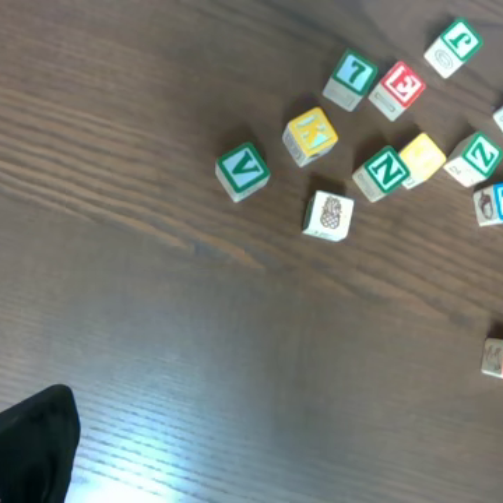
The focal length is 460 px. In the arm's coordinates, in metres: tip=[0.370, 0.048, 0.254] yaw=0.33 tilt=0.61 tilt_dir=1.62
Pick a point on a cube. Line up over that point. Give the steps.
Cube: pixel (241, 168)
Spot straight below the gripper: (223, 338)
Offset right in the image ≈ 0.007 m
Offset up in the image ≈ 0.125 m
Image right, in the arm's axes = (cos(yaw), sin(yaw)) = (cos(0.33), sin(0.33)) = (0.946, 0.324)
Image up, in the arm's axes = (-sin(yaw), cos(yaw)) = (-0.324, 0.946)
Move = offset right × image right + offset up × image up = 0.007 × (0.946, 0.324) + 0.125 × (-0.324, 0.946) = (-0.034, 0.121) m
New position = tip + move = (0.370, 0.048) + (-0.034, 0.121) = (0.336, 0.169) m
Length of the move = √((-0.034)² + 0.121²) = 0.126 m
Lined up already (within 0.02 m)? 0.126 ≥ 0.02, so no
